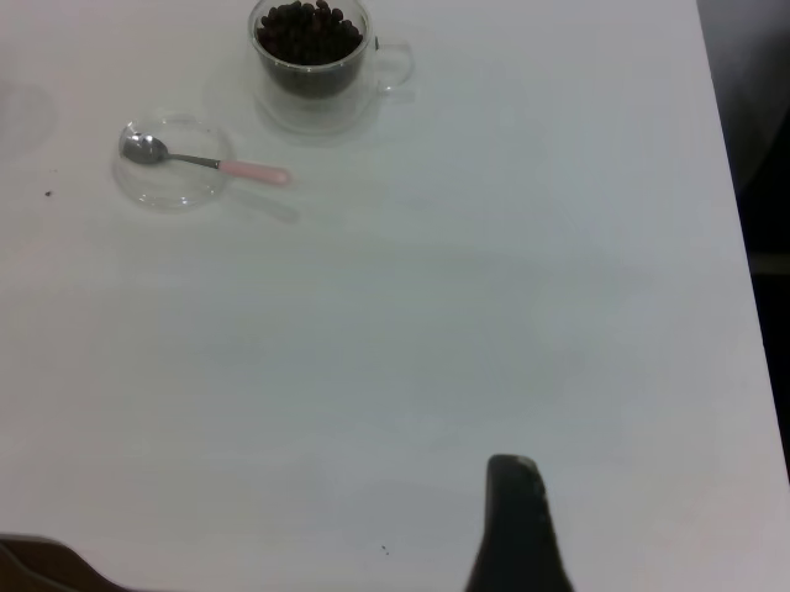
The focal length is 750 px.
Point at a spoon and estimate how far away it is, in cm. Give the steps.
Pixel: (141, 148)
Edges: (122, 144), (285, 184)
Apparent span = sqrt((285 - 122)**2 + (184 - 144)**2) = 168 px
Real span ~ 12.7 cm
Distance from the camera = focal length * real span / apparent span = 750 * 12.7 / 168 = 56.7 cm
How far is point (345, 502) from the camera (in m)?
0.449
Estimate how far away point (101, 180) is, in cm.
55.2
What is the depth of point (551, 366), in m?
0.498
